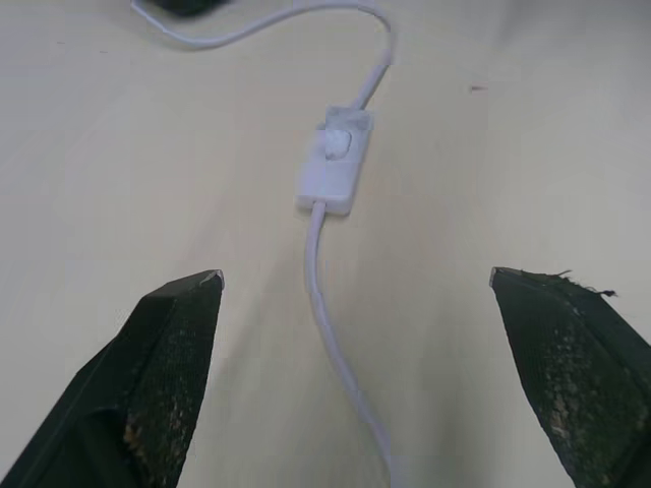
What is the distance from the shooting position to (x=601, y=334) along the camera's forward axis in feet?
0.213

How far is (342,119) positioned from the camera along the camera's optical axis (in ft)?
0.726

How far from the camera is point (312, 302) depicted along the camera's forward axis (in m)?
0.169

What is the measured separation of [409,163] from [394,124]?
28mm

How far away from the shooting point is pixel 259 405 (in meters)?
0.150

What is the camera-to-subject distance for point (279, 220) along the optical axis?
19.4cm

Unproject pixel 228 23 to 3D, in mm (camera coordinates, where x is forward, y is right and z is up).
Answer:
(288, -70, 161)

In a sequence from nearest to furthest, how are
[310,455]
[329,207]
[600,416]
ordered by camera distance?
1. [600,416]
2. [310,455]
3. [329,207]

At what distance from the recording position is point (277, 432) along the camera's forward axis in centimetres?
14.5

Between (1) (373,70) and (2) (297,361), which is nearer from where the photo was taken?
(2) (297,361)

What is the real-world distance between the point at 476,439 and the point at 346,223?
0.336ft

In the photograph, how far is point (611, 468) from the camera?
2.44 inches

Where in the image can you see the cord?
(332, 336)

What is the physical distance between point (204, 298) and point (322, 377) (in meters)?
0.078

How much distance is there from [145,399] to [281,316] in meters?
0.107

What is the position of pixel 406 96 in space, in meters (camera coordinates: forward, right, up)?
(0.226, 0.046, 0.085)

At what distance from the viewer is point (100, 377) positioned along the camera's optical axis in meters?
0.061

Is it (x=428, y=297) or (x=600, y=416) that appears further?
(x=428, y=297)
